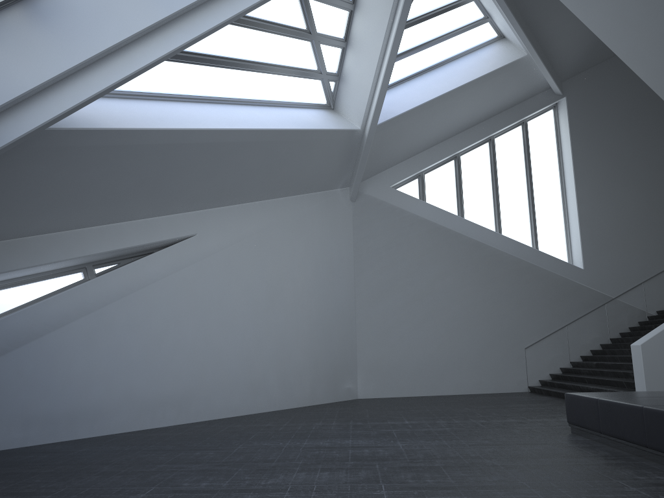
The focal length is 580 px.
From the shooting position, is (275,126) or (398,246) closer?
(275,126)

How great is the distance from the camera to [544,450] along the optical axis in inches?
275

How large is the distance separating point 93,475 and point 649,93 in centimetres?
2121

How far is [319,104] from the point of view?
14.8m

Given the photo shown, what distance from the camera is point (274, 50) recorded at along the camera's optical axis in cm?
1223

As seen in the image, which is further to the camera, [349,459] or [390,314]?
[390,314]

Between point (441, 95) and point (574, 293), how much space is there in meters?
7.52

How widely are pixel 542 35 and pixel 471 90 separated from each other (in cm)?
262

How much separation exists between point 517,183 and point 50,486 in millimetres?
16632

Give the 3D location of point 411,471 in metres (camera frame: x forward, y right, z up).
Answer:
(5.93, 0.82, -2.29)

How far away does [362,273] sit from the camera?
54.0ft

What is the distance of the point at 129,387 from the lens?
32.0 ft

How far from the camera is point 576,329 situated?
1780 cm

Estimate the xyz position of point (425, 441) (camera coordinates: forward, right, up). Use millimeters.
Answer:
(7909, 1289, -2644)

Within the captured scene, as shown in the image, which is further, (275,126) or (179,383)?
(275,126)

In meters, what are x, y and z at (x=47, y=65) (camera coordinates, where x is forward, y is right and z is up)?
(7.40, -3.66, 2.37)

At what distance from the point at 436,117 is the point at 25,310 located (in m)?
12.1

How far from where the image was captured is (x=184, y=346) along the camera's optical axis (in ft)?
35.6

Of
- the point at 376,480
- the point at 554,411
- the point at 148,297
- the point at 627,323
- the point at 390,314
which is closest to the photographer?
the point at 376,480

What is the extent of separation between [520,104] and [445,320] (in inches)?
302

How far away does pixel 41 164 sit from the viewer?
8319mm

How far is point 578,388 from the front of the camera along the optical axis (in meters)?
14.2

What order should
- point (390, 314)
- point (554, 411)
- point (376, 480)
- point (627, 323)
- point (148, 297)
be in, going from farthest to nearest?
1. point (627, 323)
2. point (390, 314)
3. point (554, 411)
4. point (148, 297)
5. point (376, 480)
